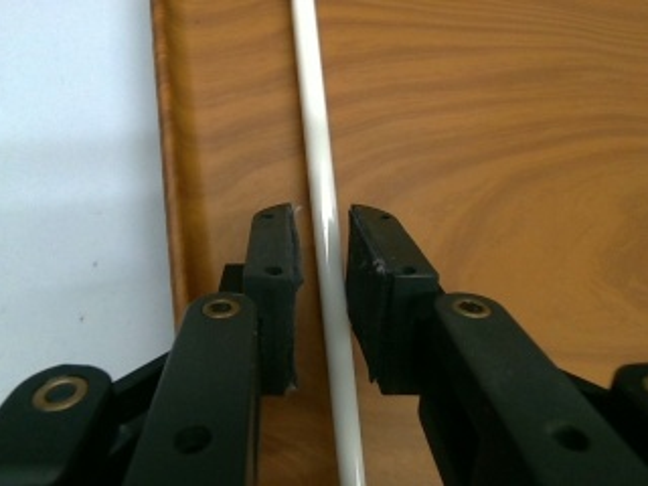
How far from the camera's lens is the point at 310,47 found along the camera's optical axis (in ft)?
0.423

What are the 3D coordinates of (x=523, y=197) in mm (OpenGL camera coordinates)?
(60, 14, -138)

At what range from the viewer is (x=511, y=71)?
15.4 centimetres

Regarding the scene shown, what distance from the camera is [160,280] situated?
0.342 ft

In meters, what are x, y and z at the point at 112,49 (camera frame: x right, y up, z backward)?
(-0.060, 0.055, -0.120)

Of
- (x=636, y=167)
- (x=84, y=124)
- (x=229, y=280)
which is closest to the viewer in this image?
(x=229, y=280)

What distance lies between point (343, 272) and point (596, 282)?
8.3cm

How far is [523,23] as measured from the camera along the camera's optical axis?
0.164 meters

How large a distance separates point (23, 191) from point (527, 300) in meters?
0.135

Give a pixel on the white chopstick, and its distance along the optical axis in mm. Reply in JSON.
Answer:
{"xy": [322, 225], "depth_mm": 103}

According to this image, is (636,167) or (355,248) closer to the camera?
(355,248)

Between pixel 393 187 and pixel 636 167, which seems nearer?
pixel 393 187

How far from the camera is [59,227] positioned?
10.1 cm

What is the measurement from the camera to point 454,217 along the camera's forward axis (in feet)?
0.423

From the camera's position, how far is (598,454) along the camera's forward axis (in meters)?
0.046

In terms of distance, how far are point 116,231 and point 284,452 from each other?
0.215ft

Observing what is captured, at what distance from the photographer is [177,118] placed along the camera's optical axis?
111 mm

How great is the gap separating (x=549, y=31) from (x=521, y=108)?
0.133 feet
